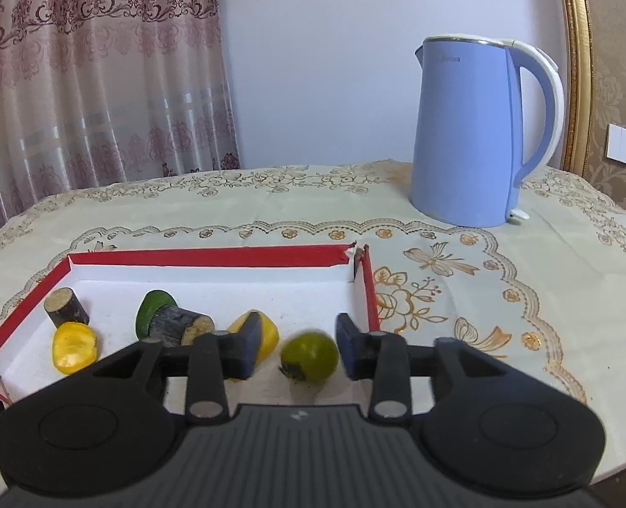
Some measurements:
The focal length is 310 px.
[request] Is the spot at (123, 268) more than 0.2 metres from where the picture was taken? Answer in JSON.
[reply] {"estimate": true}
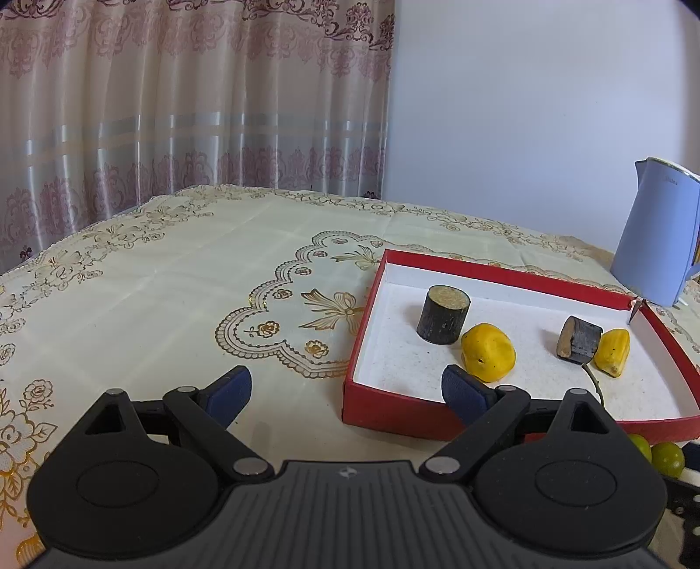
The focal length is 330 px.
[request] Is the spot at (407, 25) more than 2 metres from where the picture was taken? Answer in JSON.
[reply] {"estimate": false}
